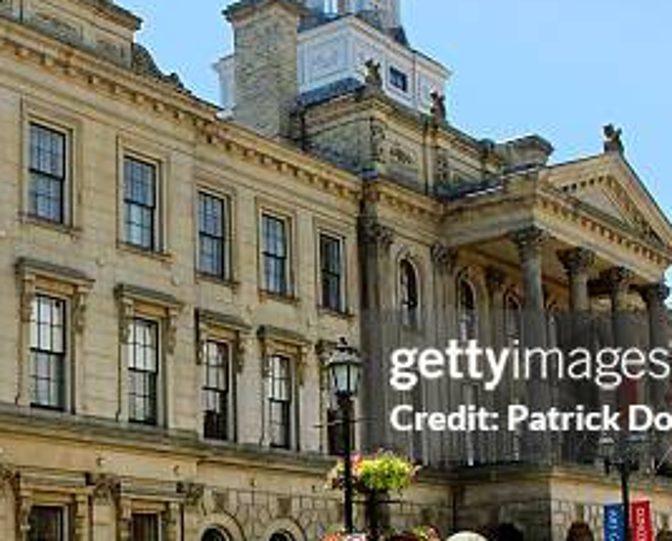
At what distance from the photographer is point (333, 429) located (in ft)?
131

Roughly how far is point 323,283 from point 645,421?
15.3 meters

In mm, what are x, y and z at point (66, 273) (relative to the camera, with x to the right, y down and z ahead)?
(-5243, 55, 30789)

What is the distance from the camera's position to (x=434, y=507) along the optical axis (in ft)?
140

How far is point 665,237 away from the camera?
52.8 meters

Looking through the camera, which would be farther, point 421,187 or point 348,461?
point 421,187

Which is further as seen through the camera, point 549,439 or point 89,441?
point 549,439

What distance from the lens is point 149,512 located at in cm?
3237

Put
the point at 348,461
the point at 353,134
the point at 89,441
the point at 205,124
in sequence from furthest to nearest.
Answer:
the point at 353,134 > the point at 205,124 > the point at 89,441 > the point at 348,461

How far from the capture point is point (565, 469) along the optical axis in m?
42.7

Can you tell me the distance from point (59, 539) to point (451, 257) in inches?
714

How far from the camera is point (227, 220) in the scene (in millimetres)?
37377

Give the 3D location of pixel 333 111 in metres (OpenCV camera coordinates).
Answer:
(-0.07, -4.36, 43.68)

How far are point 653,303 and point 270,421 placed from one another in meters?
18.3

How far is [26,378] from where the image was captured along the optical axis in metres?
29.7

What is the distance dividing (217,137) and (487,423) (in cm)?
1372

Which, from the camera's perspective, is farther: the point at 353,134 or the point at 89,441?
the point at 353,134

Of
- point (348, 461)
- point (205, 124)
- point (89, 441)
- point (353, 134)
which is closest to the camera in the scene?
point (348, 461)

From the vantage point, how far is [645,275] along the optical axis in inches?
2001

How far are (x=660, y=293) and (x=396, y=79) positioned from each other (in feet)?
36.2

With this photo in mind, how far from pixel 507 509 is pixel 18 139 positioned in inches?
731

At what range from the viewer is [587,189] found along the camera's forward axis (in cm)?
4807

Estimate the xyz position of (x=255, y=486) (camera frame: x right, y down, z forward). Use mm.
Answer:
(-1840, 4904, 36430)
